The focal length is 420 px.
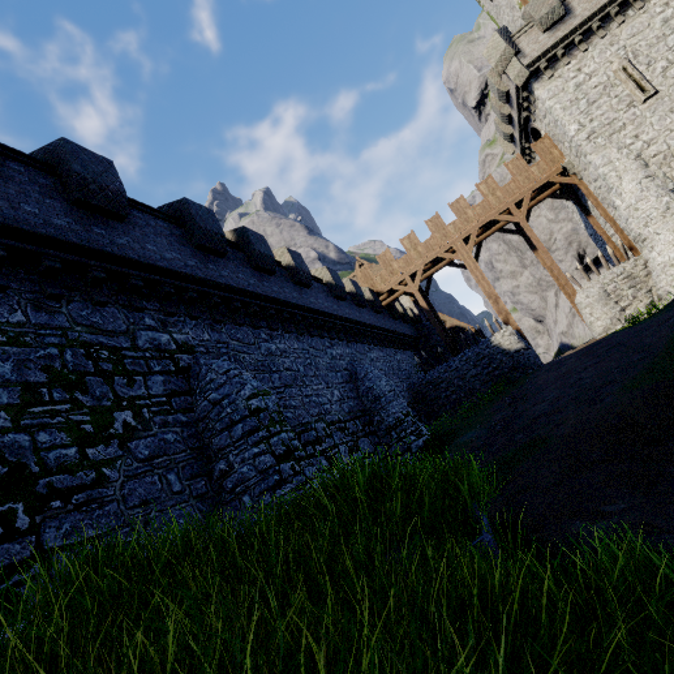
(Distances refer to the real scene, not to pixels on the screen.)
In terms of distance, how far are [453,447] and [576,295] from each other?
1459 cm

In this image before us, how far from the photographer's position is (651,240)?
20.0m

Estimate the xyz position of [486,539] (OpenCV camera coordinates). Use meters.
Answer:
(1.83, 2.45, 4.91)

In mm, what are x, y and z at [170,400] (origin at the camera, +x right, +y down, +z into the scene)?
(-3907, 1522, 10153)

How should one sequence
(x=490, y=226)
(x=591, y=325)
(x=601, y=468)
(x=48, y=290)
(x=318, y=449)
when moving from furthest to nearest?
(x=490, y=226)
(x=591, y=325)
(x=318, y=449)
(x=48, y=290)
(x=601, y=468)

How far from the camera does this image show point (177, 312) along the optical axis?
11896 millimetres

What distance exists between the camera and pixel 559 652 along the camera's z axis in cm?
250

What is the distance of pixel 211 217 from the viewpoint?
15.0 m

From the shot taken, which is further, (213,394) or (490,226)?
(490,226)

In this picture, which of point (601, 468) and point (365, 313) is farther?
point (365, 313)

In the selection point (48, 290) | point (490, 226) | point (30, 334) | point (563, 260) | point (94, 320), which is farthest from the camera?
point (563, 260)

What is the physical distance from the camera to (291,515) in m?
4.63

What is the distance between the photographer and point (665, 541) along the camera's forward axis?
14.5ft

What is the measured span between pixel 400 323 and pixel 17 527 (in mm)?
28947

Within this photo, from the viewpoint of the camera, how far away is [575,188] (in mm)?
26123

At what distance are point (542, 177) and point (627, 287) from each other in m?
8.42

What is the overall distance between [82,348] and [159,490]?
3.35 meters

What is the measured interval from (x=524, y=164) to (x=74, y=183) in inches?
970

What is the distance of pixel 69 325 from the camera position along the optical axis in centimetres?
913

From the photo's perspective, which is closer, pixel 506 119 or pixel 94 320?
pixel 94 320

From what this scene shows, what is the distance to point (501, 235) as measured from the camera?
61507mm

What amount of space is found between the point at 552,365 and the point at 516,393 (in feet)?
10.2

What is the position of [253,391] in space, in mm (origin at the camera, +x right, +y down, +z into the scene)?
(-2088, 1407, 10794)
